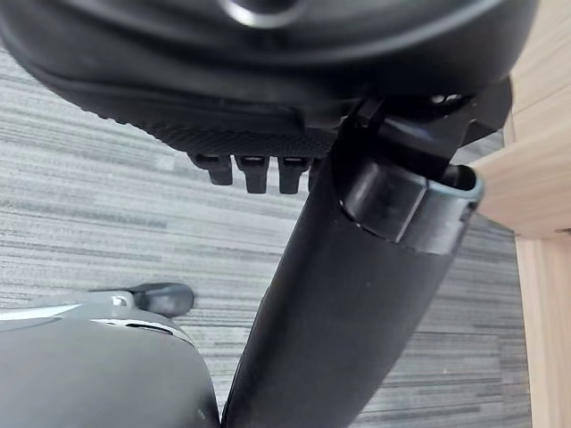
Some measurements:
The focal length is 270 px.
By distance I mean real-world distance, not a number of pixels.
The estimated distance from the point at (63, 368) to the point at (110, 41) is four inches.
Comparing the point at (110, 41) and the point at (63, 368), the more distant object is the point at (63, 368).
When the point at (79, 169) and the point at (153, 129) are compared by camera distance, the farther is the point at (79, 169).
